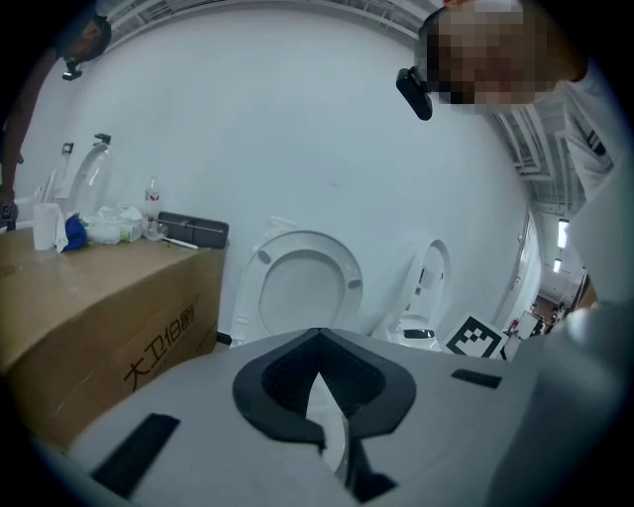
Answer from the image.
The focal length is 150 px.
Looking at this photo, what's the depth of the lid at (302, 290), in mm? 426 mm
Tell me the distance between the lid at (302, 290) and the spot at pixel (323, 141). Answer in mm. 664 mm
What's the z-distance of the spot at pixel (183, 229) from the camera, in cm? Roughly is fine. 43 cm
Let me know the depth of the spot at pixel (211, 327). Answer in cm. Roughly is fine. 63 cm
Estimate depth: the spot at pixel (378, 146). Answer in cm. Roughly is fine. 64 cm
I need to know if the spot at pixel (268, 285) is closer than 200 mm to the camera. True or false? False
